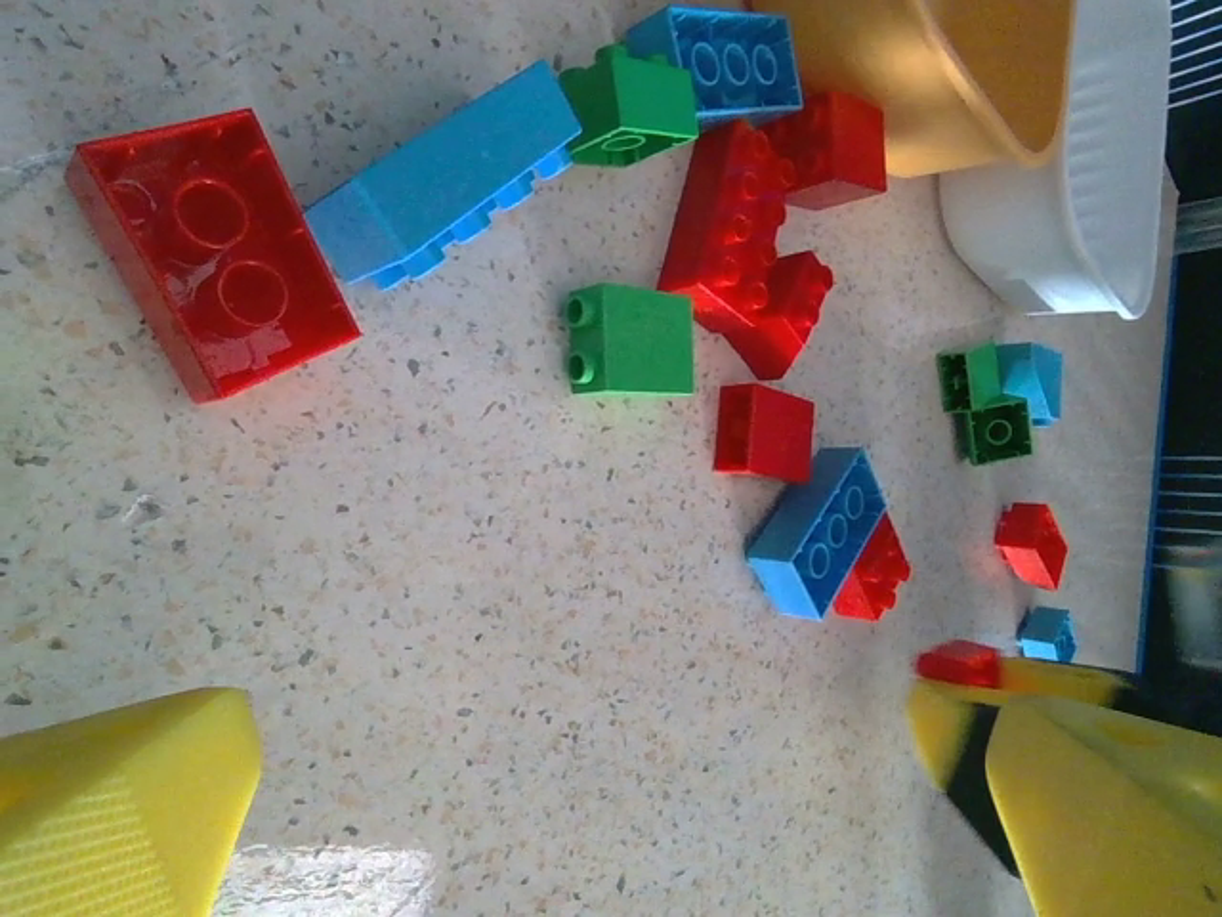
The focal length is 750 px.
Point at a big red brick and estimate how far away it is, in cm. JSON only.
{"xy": [210, 249], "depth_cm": 13.8}
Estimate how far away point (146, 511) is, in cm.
15.0
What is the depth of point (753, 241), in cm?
24.8
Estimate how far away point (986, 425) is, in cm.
39.3
